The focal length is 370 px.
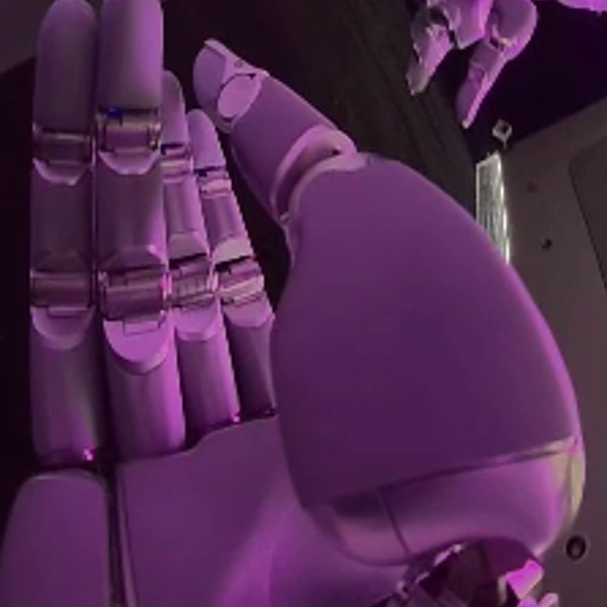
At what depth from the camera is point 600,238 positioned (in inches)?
67.96

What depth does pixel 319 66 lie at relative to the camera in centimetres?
107.0

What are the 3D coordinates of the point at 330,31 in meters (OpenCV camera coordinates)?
(0.104, -0.800, 1.186)

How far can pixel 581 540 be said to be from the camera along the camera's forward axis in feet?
3.46

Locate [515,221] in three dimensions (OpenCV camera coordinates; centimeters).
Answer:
(146.6, -39.4, 225.0)

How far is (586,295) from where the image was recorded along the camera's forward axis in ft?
5.27

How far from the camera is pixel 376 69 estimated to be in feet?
5.05

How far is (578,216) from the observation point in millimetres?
1922

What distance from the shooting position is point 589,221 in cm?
183.9

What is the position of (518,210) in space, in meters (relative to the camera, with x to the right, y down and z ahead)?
(1.533, -0.466, 2.304)

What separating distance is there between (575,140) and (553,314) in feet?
4.87

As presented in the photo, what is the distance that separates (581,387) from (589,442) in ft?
0.74

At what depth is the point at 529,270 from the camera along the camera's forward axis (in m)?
1.95

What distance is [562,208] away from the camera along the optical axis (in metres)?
2.05
